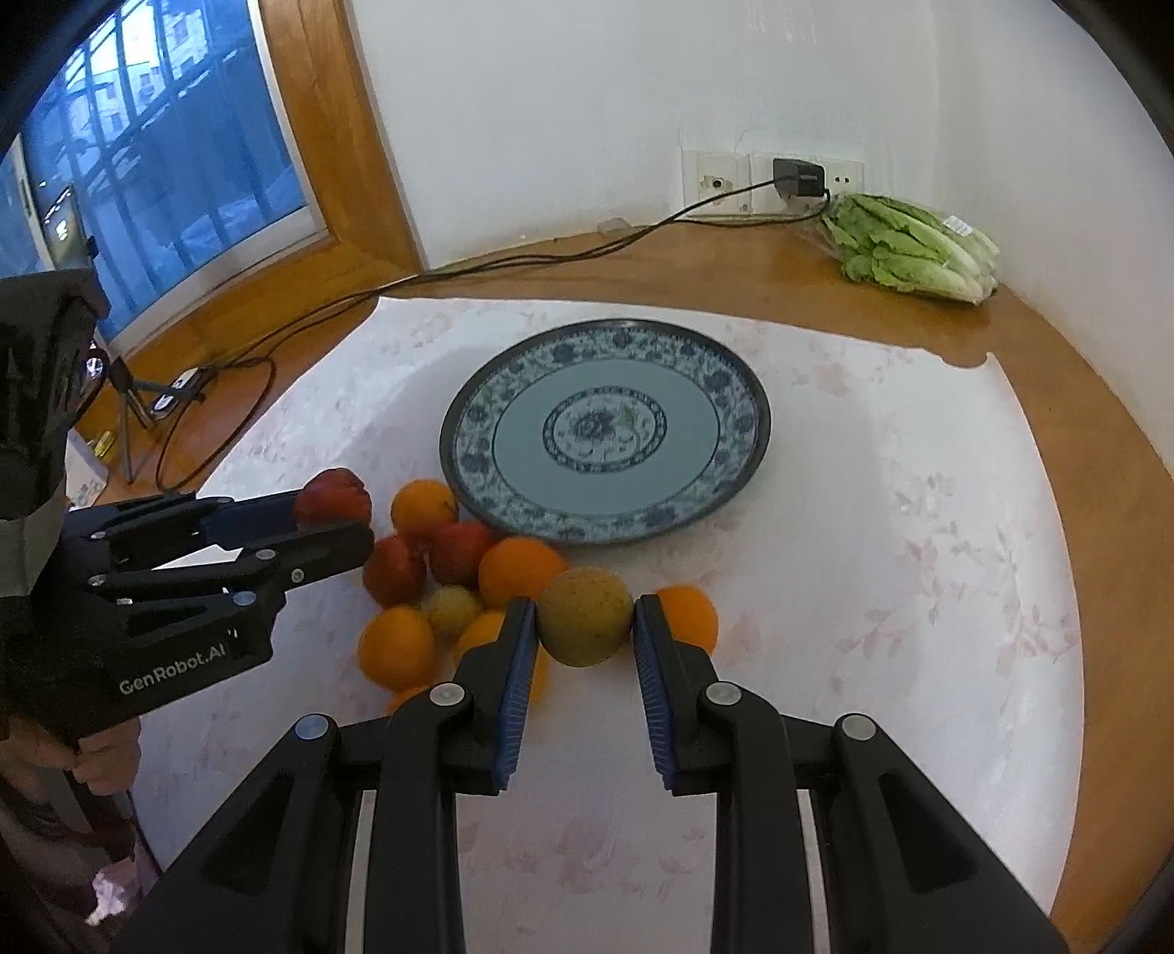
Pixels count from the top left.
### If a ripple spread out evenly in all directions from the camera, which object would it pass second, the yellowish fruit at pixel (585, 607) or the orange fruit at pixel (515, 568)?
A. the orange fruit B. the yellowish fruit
A.

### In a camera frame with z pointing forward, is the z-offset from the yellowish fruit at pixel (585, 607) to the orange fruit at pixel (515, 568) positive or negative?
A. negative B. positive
B.

